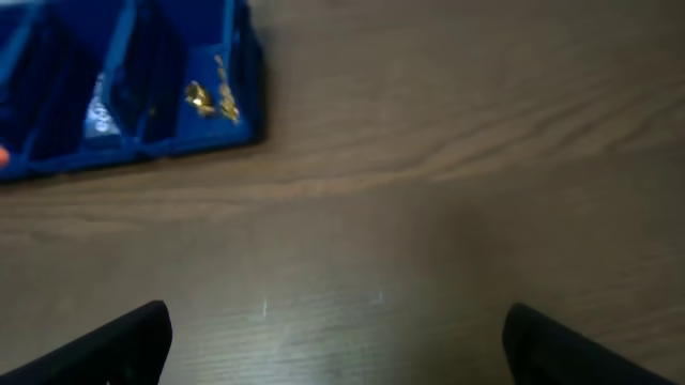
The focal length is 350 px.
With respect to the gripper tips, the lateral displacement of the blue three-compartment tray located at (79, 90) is 27.3 centimetres to the left.
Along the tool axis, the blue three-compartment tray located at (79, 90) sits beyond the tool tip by 28.7 centimetres.
